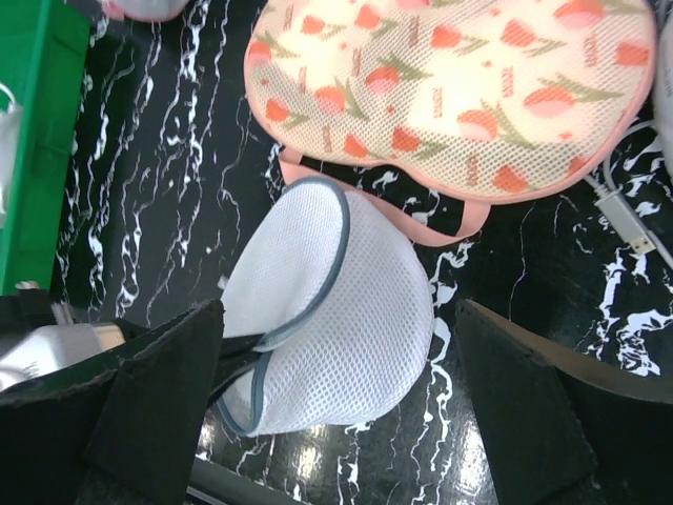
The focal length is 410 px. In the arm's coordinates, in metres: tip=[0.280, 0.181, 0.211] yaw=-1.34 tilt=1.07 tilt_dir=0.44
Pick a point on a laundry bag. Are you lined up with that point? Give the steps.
Laundry bag: at (328, 281)
Spot straight below the gripper: (417, 316)
Error right in the picture: about -0.047 m
Error up in the picture: about 0.022 m
Picture right, in the arm's axes = (cos(yaw), sin(yaw)) = (cos(-1.34), sin(-1.34)) = (0.229, -0.973)
Picture up, in the arm's axes = (-sin(yaw), cos(yaw)) = (0.973, 0.229)
Move = error right * picture right + error up * picture up = -0.047 * (0.229, -0.973) + 0.022 * (0.973, 0.229) = (0.011, 0.051) m
Target = tip + move = (0.280, 0.181) + (0.011, 0.051) = (0.291, 0.232) m
Length of the move = sqrt(0.011^2 + 0.051^2) = 0.052 m
Lined up (within 0.02 m)? 0.052 >= 0.02, so no
